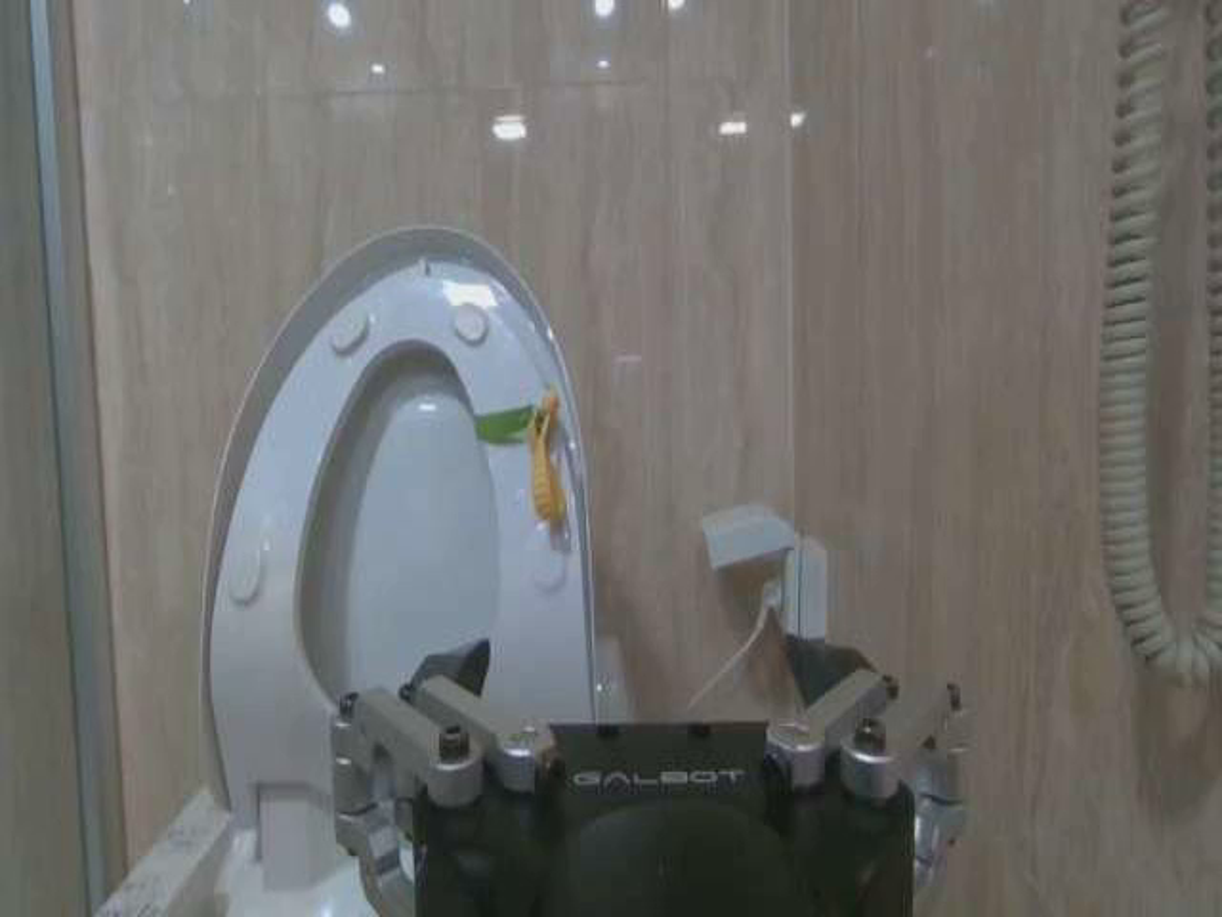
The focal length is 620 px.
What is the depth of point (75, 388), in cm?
92.7
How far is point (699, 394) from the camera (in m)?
0.953
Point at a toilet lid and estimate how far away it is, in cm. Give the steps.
Position in the image: (379, 539)
Edges: (212, 529), (584, 513)
Span in pixels = √((584 - 212)² + (529 - 513)²) = 372 px
Actual span ≈ 37.4 cm
Distance from the camera = focal length × actual span / span in pixels = 620 × 37.4 / 372 = 62.3 cm
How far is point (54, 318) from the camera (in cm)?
91.1
